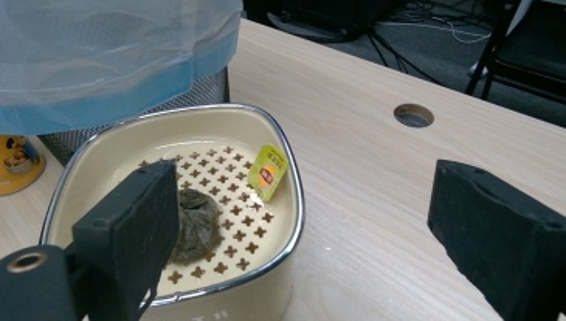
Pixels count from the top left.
Question: Seen from the camera, which is farther off, the small yellow tag seen at column 267, row 172 or the spot at column 262, row 16?
Answer: The spot at column 262, row 16 is further.

Question: What's the distance to the spot at column 314, row 286 from the camera position?
Answer: I'd estimate 283 mm.

Question: Is it the spot at column 14, row 312 or the spot at column 518, row 3 that's farther from the camera?
Answer: It would be the spot at column 518, row 3.

Question: the depth at the spot at column 31, row 47?
Answer: 178 mm, roughly.

